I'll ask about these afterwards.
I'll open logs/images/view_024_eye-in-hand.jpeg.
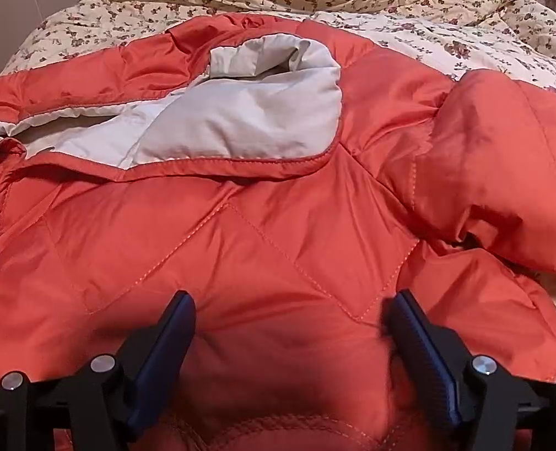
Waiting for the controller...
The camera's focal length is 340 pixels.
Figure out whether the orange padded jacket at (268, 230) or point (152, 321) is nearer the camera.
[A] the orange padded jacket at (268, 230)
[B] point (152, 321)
B
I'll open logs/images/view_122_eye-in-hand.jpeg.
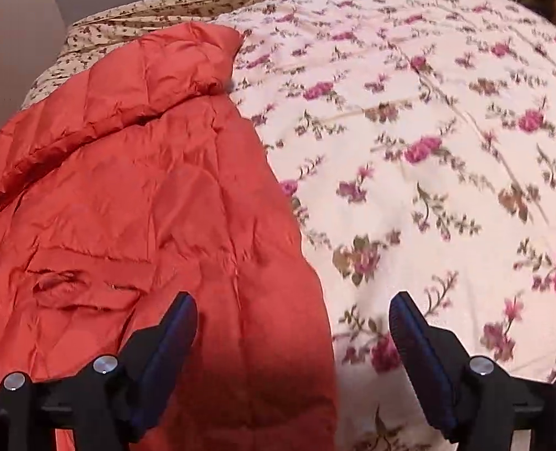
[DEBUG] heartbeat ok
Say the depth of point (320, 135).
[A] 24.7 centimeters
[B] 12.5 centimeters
A
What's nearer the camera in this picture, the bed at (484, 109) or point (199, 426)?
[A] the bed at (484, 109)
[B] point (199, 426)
B
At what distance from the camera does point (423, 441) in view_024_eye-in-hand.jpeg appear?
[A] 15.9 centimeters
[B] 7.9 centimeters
B
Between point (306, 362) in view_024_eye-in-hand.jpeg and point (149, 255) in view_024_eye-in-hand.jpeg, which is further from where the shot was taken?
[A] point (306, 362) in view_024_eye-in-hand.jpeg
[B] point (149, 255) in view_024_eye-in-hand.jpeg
B
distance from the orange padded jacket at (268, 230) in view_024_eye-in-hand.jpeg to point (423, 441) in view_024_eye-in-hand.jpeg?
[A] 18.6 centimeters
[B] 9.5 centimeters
B
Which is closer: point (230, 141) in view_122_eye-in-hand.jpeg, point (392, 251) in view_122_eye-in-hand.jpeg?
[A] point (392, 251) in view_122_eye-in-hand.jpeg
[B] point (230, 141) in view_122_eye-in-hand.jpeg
A
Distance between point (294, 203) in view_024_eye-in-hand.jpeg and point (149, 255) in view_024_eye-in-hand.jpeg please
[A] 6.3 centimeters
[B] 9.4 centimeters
A
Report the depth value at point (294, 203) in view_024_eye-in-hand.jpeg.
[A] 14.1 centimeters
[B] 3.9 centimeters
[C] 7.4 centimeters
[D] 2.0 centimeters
A
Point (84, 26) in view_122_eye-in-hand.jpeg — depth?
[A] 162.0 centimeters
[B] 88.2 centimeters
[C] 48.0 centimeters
B
